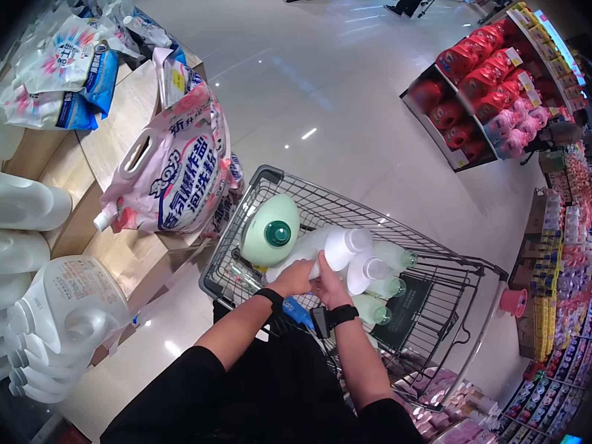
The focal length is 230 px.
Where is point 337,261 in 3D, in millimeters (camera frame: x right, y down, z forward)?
(105, 100, 560)

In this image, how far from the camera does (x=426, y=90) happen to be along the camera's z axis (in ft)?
4.399

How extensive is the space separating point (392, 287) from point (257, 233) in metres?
0.431

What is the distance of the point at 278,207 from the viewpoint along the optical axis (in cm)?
58.0

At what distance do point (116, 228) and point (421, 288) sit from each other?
898 mm

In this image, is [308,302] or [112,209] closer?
[112,209]

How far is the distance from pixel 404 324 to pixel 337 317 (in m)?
0.407

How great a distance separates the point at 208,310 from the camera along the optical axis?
124.5 cm

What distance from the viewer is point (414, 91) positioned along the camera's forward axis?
1461 millimetres

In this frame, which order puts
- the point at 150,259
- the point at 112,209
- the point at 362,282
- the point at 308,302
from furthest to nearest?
the point at 308,302
the point at 362,282
the point at 150,259
the point at 112,209

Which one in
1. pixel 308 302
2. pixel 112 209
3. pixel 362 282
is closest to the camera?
pixel 112 209

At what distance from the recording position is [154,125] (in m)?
0.318

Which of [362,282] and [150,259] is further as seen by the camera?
[362,282]

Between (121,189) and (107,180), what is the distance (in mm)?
55

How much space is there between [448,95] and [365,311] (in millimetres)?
1705

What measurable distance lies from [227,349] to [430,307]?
652 mm

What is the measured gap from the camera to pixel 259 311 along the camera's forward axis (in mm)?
400

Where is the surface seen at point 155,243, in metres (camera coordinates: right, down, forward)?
(-0.343, 0.050, 0.478)

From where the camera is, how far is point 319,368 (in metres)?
0.645

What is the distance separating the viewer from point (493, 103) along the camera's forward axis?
1.012m

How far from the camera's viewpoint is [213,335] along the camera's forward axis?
1.045 ft

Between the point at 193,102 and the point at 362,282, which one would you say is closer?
the point at 193,102

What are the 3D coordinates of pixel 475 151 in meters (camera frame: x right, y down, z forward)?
(1.499, -0.621, 1.409)
